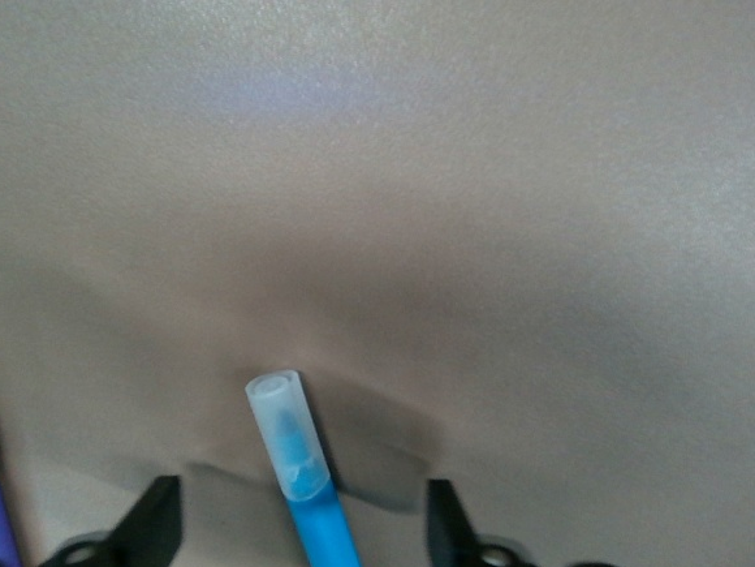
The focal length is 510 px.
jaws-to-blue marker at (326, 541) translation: Right by 0.006 meters, down by 0.007 meters, back by 0.014 meters.
